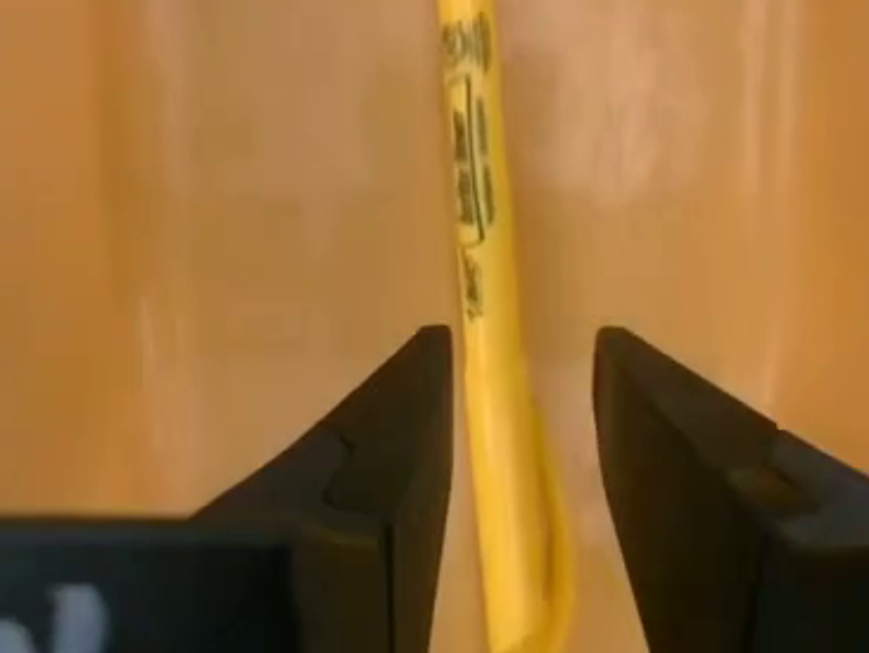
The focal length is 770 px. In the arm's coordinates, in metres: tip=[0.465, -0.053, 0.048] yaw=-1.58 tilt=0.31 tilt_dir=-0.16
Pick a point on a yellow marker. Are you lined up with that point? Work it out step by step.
Yellow marker: at (473, 229)
Going straight down, the gripper lands at: (511, 357)
Gap right in the picture ~ -0.006 m
Gap up in the picture ~ 0.021 m
Picture right, in the arm's axes = (cos(yaw), sin(yaw)) = (cos(-1.58), sin(-1.58)) = (-0.009, -1.000)
Picture up, in the arm's axes = (-sin(yaw), cos(yaw)) = (1.000, -0.009)
Move = gap right * picture right + gap up * picture up = -0.006 * (-0.009, -1.000) + 0.021 * (1.000, -0.009) = (0.021, 0.006) m
Goal = tip + move = (0.465, -0.053) + (0.021, 0.006) = (0.486, -0.047) m
Length of the move = sqrt(0.021**2 + 0.006**2) = 0.022 m
Lined up (within 0.02 m)? 0.022 >= 0.02, so no
